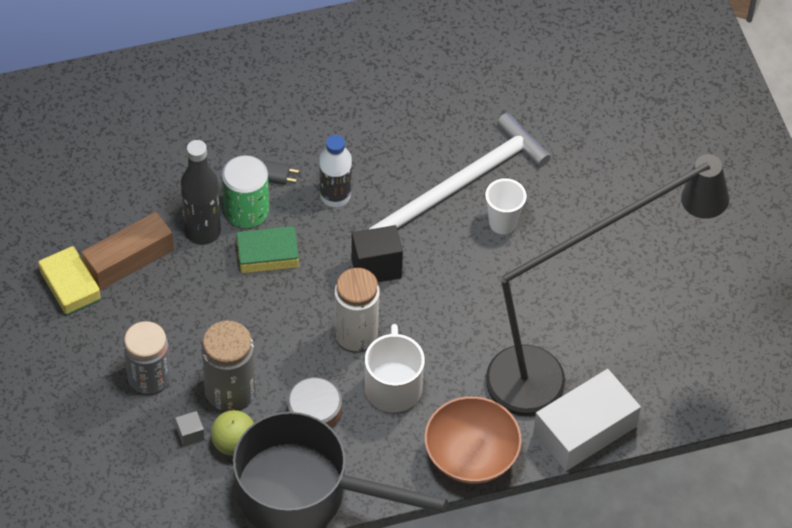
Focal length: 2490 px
What is the depth value of the hammer at (473, 172)? Roughly is fine. Reply in plain English.
4.2 meters.
Estimate depth: the mug at (393, 372). Roughly is fine. Reply in plain English.
4.0 meters, roughly.
What's the distance from my viewpoint to point (725, 63)? Roughly is fine. Reply in plain English.
Depth: 4.3 meters.
